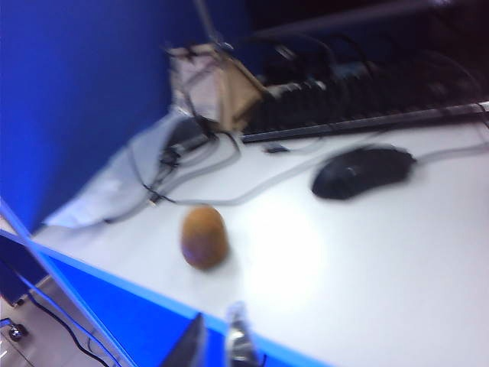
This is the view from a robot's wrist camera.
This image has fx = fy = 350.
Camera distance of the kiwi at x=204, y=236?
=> Looks like 34.8 cm.
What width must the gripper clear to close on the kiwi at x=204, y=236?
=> 5.0 cm, roughly.
